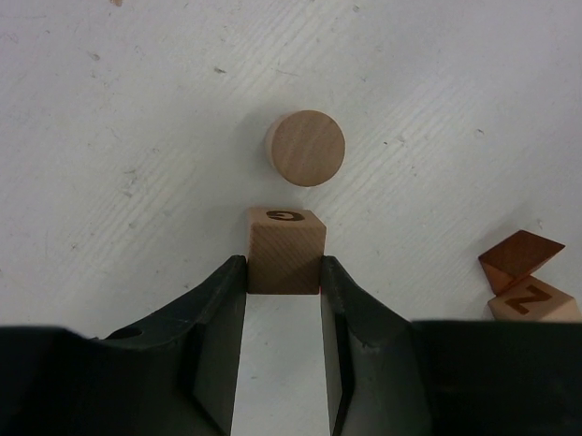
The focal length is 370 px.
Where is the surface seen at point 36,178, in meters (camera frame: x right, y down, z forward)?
(-0.108, -0.017, 0.157)

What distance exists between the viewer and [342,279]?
0.112m

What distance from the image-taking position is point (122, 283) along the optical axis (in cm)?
17.3

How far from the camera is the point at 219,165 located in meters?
0.167

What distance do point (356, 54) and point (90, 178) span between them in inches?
5.13

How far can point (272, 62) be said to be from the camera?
0.525 feet

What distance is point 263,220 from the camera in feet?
0.474

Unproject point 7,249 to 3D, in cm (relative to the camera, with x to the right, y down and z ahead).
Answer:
(-12.5, 1.4, 16.2)

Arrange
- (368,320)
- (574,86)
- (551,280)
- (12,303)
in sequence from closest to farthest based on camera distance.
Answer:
(368,320), (12,303), (574,86), (551,280)

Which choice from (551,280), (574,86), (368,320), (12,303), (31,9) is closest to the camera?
(368,320)

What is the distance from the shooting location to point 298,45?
0.160 m

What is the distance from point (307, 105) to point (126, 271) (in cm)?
11.4

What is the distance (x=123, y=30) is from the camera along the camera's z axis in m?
0.148

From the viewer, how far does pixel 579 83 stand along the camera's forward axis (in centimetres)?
18.8

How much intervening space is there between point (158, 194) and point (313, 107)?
81 mm

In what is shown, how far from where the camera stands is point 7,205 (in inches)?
6.20

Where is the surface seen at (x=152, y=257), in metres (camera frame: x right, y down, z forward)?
(-0.065, 0.019, 0.173)

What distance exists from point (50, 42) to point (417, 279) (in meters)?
0.201

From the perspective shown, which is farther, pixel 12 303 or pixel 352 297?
pixel 12 303

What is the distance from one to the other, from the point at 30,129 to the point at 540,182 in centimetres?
25.1

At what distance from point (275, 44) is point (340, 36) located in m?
0.029

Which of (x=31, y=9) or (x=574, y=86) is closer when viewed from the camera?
(x=31, y=9)
